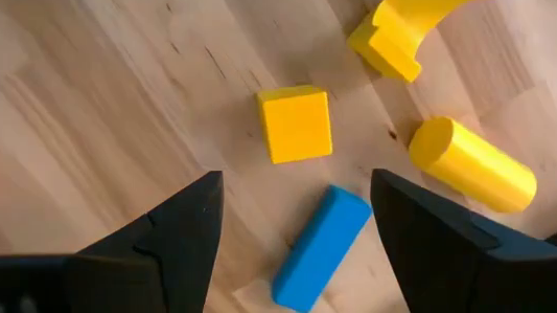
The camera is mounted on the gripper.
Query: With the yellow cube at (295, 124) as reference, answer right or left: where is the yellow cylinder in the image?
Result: right
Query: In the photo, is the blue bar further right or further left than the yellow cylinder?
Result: left
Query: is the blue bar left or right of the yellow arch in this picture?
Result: left
